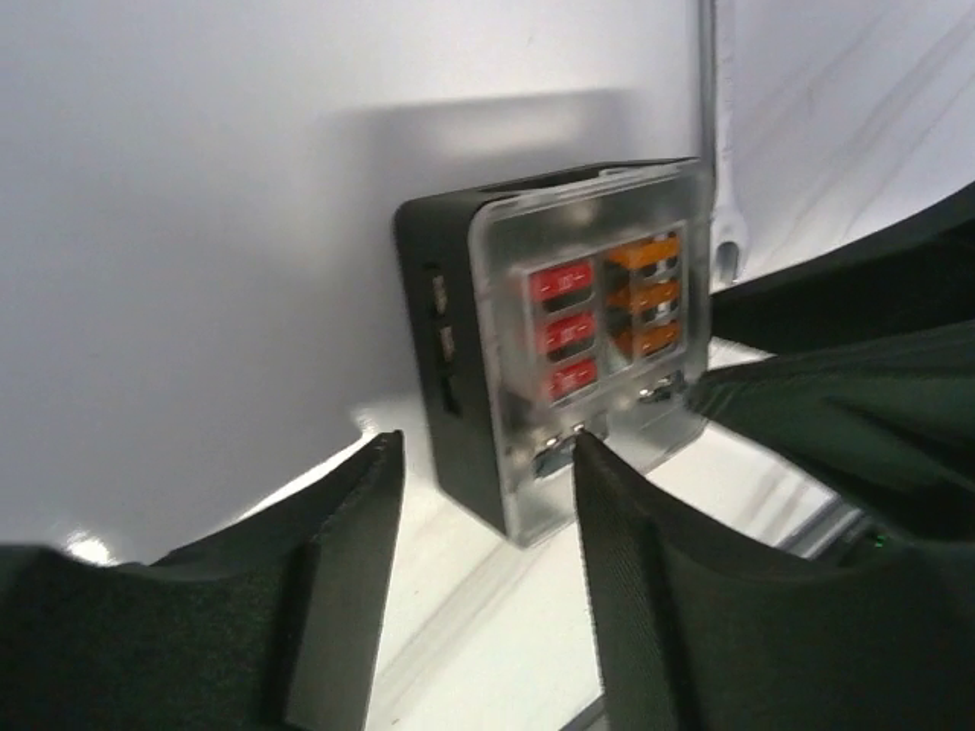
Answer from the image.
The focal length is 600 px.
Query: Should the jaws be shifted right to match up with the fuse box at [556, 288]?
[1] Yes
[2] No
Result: 1
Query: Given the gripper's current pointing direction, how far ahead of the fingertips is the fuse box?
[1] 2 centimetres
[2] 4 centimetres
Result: 1
